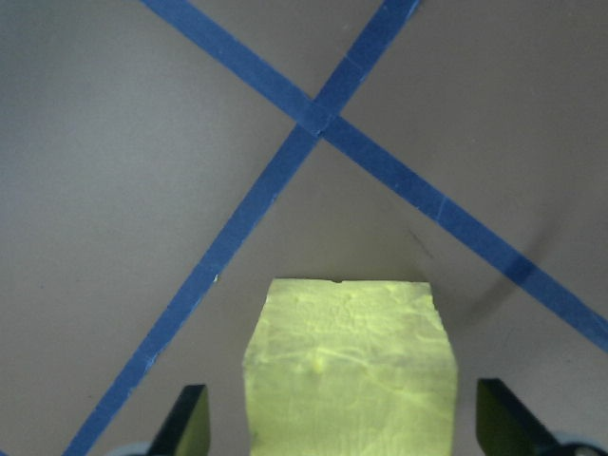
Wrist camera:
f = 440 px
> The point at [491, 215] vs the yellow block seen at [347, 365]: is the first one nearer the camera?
No.
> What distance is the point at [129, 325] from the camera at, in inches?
7.6 inches.
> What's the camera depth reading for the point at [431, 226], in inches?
6.5 inches.
